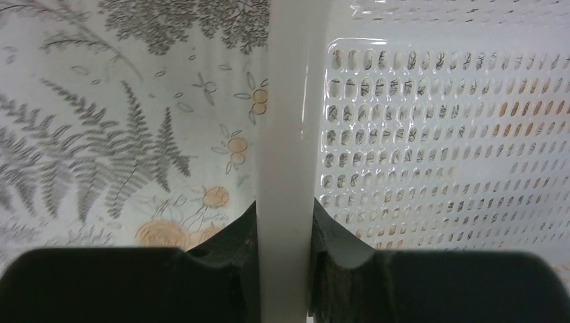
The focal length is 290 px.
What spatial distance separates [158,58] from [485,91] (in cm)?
21.9

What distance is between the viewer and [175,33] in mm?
164

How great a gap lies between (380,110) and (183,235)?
17.1 cm

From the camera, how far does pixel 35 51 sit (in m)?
0.158

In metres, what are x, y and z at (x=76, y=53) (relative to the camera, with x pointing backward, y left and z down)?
(-0.161, 0.118, -0.062)

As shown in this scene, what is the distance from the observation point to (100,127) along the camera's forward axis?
18.0 cm

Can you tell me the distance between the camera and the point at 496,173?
0.780ft

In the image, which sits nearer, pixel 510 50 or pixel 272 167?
pixel 272 167

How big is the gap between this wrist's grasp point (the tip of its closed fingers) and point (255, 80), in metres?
0.080

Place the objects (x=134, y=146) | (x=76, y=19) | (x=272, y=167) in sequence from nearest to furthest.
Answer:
(x=272, y=167), (x=76, y=19), (x=134, y=146)

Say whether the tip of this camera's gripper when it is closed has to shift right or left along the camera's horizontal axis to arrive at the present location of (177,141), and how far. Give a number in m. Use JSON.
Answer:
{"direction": "left", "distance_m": 0.072}

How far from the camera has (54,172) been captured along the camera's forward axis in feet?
0.618

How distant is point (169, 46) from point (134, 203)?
0.365 ft

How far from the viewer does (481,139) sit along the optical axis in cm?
22.1

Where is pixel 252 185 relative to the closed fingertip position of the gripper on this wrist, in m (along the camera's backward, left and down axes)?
(-0.063, 0.025, -0.003)

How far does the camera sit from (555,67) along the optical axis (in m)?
0.204

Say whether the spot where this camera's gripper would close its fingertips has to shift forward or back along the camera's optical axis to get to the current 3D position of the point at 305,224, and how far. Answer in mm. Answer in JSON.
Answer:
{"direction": "back", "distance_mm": 54}

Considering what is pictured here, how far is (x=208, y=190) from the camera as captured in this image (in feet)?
0.688

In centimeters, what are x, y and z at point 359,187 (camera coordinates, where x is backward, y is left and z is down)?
(-22.0, -5.4, 1.7)

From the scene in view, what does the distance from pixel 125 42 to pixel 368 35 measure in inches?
5.54

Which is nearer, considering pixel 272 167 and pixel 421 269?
pixel 421 269

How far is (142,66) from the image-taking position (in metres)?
0.169

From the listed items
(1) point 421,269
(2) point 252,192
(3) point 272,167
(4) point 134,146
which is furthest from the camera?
(2) point 252,192

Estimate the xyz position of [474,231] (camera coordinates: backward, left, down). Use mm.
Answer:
(-261, -169, 60)

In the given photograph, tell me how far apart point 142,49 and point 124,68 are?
16 mm

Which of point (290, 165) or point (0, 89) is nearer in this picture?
point (290, 165)

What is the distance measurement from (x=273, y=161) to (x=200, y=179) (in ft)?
0.428
